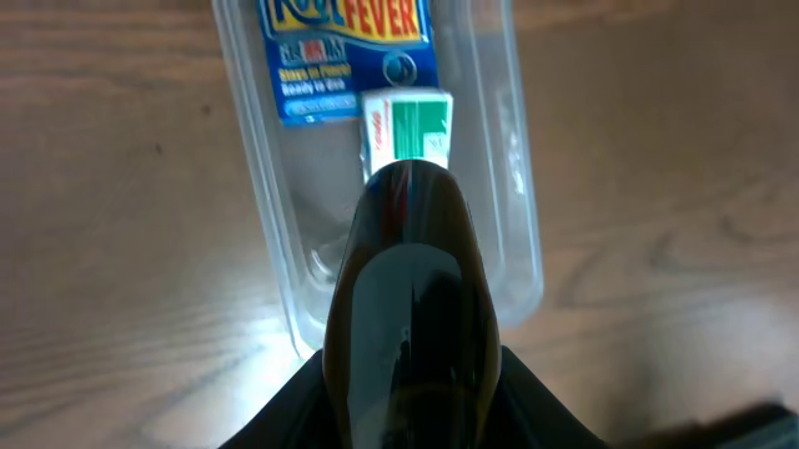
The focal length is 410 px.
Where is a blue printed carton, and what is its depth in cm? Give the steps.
Location: (343, 56)
Edge pixels: (269, 63), (431, 45)
Apparent size = sqrt((431 - 269)**2 + (63 - 45)**2) = 163 px
Physical size ~ 9.8 cm
Distance from the camera = focal length * physical size / apparent size = 410 * 9.8 / 163 = 24.7 cm
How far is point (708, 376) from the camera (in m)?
0.379
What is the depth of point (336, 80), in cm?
23.9
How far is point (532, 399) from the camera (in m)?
0.067
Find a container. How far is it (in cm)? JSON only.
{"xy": [300, 237], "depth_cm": 27.8}
